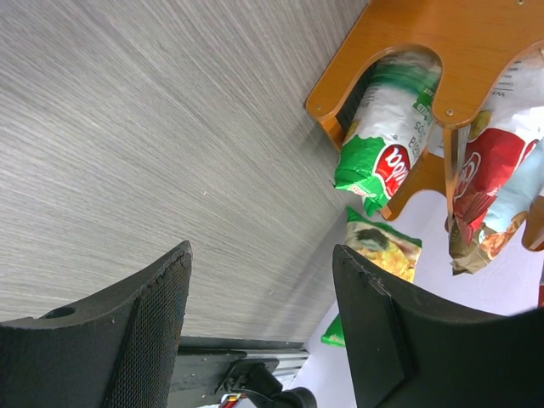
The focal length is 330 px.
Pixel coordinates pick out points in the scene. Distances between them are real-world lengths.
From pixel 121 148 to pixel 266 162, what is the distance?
180 mm

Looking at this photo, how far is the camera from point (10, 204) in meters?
0.224

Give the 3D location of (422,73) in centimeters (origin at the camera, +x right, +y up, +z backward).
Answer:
(17.7, 15.6, -39.0)

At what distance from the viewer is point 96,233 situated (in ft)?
0.923

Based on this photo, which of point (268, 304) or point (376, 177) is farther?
point (268, 304)

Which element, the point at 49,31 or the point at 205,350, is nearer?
the point at 49,31

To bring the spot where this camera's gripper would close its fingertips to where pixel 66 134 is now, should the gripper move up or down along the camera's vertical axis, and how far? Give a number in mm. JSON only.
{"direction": "up", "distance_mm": 68}

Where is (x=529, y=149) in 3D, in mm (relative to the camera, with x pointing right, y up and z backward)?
(240, 53, -308)

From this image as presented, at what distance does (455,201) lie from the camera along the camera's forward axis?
1.181ft

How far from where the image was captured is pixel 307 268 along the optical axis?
0.639 m

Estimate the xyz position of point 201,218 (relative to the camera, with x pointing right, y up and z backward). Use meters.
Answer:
(-0.078, -0.013, -0.366)

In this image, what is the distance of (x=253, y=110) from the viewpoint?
34.7 centimetres

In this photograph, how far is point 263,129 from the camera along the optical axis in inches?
14.63

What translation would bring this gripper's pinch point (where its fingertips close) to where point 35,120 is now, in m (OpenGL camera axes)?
(-0.149, 0.073, -0.063)

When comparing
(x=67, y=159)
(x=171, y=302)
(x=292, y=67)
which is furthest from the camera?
(x=292, y=67)

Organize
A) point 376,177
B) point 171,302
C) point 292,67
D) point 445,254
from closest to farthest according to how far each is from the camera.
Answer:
1. point 171,302
2. point 292,67
3. point 376,177
4. point 445,254

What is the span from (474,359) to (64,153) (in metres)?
0.262

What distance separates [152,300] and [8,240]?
0.207m

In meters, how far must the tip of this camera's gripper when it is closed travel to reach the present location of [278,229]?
0.346

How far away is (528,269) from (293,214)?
0.635 m

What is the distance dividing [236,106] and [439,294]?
2.460 ft

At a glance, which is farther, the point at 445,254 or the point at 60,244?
the point at 445,254

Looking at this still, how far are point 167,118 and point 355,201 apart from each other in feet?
1.515

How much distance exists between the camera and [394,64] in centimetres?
40.7

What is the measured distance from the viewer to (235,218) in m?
0.409

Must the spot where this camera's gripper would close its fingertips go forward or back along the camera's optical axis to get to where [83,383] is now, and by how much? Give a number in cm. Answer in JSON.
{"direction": "back", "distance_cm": 8.8}

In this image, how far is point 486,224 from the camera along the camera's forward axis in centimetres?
56.0
